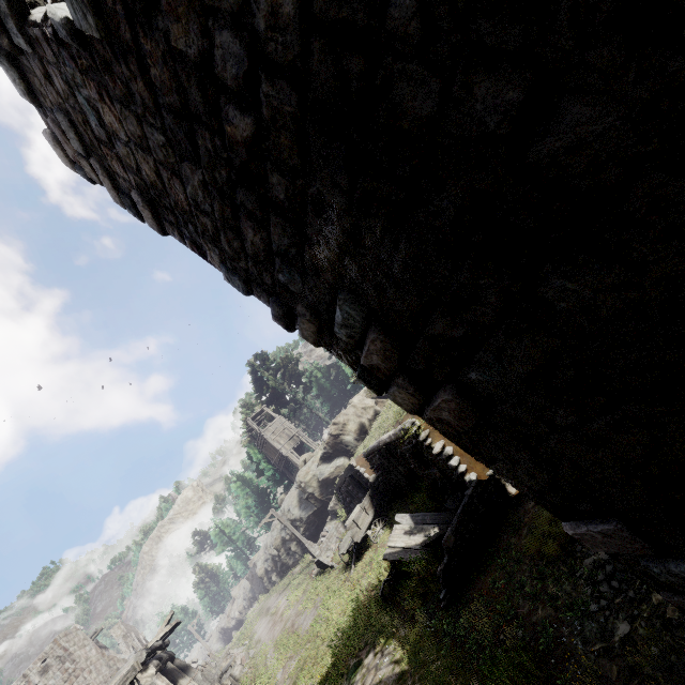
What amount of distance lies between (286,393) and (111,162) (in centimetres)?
4253

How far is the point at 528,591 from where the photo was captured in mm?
6016

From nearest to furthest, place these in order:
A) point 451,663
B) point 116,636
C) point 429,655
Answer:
point 451,663 → point 429,655 → point 116,636

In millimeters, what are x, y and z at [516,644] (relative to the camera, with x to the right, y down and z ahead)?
(2833, 4924, 5578)

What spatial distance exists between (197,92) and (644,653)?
24.0 ft

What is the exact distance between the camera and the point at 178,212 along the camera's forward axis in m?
4.11

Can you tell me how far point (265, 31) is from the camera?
74.3 inches

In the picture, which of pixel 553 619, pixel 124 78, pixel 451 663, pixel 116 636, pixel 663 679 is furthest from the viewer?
pixel 116 636

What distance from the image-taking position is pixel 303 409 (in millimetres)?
61312

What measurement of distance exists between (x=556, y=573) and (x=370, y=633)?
623cm

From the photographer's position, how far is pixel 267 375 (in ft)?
147

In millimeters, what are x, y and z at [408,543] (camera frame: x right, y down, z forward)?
(2024, 6171, 10531)

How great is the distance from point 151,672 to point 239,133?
15511mm

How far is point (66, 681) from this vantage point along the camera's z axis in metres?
21.0

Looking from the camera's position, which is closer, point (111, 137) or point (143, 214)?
point (111, 137)

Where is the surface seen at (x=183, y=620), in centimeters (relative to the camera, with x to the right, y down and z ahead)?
(-3541, 6188, 7631)

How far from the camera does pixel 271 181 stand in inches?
106

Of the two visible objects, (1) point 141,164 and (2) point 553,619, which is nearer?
(1) point 141,164

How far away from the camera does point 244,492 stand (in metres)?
54.6

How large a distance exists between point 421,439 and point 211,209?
824 cm

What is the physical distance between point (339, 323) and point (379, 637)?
9625 millimetres

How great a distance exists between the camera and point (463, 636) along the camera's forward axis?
6715 mm

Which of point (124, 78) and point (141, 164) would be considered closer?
point (124, 78)
